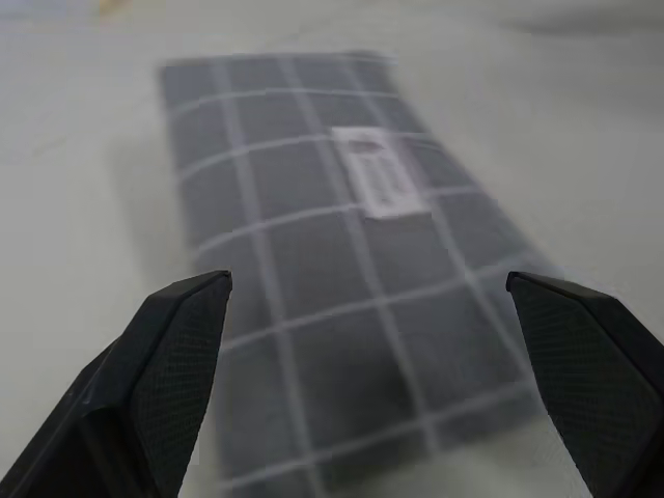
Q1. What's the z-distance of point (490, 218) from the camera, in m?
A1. 0.163 meters.

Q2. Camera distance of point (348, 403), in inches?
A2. Somewhere near 4.6 inches.

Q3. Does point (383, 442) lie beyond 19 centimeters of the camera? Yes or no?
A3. no

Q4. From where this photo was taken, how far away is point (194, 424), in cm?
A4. About 7.8 centimeters.

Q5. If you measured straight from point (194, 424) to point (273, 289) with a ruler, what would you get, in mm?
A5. Approximately 63 millimeters.

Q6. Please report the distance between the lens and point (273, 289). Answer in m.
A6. Looks like 0.137 meters.

